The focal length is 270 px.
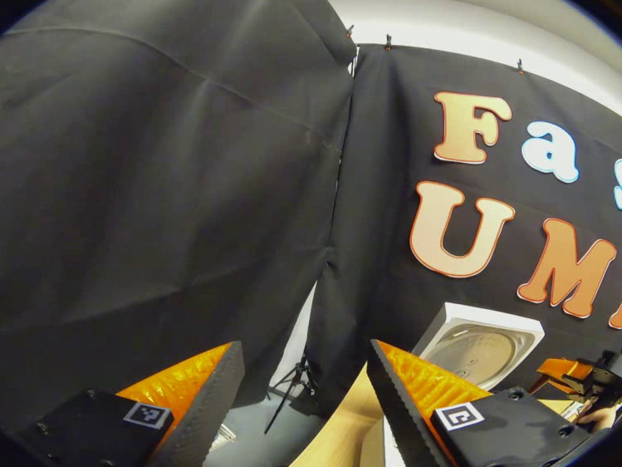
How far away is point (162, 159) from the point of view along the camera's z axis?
32.5 centimetres

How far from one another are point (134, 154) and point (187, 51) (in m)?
0.201

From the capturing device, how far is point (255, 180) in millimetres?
547

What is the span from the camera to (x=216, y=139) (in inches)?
16.20

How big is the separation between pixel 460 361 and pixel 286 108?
0.717m

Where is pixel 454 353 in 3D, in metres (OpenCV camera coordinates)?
(0.253, 0.236, 0.372)

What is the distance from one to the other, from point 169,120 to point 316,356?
116.9cm

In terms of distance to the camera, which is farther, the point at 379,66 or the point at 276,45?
the point at 379,66

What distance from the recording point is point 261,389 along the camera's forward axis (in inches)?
44.90

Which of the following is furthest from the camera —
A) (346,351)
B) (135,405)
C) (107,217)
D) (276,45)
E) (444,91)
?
(346,351)

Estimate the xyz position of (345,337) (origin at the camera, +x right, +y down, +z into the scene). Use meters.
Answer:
(0.148, 0.506, 1.053)

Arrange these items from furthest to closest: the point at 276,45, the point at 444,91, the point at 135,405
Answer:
the point at 444,91 > the point at 276,45 > the point at 135,405

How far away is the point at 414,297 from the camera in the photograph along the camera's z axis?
2.890 feet

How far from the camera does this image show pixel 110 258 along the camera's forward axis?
284 mm

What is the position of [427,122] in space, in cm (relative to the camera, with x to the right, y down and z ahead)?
(42.1, -45.5, 81.8)

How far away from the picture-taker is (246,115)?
18.06 inches

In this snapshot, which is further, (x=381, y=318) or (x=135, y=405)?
(x=381, y=318)

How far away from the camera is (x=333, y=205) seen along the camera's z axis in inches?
38.42

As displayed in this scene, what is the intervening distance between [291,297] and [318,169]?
1.627 ft

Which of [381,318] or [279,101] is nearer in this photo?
[279,101]

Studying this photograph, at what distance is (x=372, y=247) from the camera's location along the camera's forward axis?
97.0 centimetres

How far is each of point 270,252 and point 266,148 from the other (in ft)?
1.020

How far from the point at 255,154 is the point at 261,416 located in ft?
4.745
